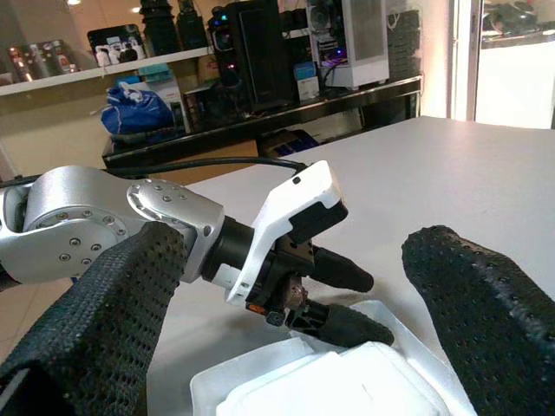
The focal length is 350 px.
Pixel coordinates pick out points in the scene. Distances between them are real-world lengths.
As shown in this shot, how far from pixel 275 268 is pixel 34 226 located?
0.141m

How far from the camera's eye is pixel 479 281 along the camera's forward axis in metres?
0.069

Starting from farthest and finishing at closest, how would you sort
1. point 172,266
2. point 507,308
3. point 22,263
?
1. point 22,263
2. point 172,266
3. point 507,308

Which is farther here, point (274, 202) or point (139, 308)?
point (274, 202)

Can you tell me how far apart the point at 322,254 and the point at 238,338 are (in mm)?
96

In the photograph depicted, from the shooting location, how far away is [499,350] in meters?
0.064

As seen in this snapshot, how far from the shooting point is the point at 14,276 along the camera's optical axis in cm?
19.8

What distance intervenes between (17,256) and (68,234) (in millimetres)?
29

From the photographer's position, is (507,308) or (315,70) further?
(315,70)

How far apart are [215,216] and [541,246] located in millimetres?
294

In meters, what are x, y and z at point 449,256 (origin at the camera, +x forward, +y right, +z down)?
(0.080, 0.040, 0.012)

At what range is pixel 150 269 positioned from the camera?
0.079 meters

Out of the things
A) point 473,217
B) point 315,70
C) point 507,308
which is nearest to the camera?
point 507,308

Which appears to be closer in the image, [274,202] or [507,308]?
[507,308]

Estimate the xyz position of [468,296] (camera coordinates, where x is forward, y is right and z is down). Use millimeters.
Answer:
(72, 40, 20)

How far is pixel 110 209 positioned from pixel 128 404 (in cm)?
15.4

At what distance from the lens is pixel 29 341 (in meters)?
0.056

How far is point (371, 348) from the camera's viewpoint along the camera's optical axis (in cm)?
21.7

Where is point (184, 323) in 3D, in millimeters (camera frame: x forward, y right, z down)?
(308, -82, 107)

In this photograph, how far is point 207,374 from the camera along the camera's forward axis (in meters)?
0.227

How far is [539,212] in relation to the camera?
363mm

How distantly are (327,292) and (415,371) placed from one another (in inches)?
4.26

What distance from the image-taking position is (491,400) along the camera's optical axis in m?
0.067
